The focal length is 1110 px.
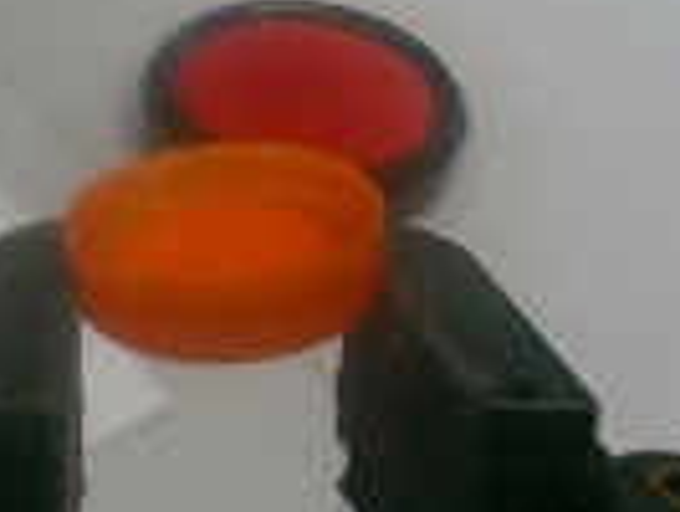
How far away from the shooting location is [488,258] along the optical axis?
230 millimetres

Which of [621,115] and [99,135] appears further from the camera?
[621,115]

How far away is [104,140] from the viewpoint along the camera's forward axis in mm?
237

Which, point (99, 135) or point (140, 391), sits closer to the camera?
point (140, 391)

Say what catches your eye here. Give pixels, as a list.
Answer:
- orange cap (227, 248)

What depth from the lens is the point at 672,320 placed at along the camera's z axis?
22.6 centimetres

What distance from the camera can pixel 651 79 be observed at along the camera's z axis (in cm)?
28.5

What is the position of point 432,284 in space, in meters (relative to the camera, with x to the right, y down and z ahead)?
(0.007, 0.002, 0.095)

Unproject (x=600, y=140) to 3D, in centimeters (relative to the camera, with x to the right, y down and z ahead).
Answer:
(5.6, -2.6, 26.4)

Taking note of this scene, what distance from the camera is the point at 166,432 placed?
18.6 centimetres

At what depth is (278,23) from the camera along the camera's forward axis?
258 millimetres

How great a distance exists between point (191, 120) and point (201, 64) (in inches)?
0.85

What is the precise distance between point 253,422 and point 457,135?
0.262ft

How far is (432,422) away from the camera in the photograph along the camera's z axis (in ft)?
0.28

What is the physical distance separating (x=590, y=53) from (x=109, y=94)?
12.0cm

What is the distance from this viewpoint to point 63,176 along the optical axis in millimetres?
227

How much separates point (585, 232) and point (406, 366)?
0.520 feet

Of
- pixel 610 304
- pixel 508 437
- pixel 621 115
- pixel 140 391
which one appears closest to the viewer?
pixel 508 437
